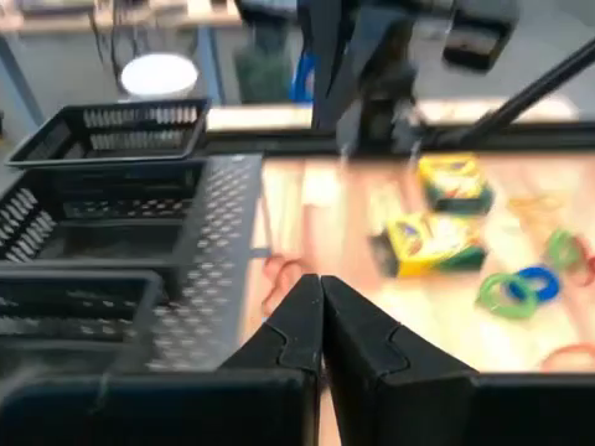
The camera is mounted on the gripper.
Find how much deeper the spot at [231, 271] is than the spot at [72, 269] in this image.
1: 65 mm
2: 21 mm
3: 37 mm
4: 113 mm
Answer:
1: 65 mm
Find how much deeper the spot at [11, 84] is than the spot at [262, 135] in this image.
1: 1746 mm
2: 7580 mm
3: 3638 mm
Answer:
1: 1746 mm
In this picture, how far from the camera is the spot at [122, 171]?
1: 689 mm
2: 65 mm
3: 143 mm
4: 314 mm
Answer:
4: 314 mm
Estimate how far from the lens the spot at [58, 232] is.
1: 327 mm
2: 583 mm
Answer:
1: 327 mm
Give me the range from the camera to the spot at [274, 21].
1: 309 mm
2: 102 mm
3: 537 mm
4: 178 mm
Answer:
1: 309 mm
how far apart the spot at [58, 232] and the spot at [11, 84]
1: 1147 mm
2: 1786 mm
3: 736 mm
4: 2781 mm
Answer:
4: 2781 mm
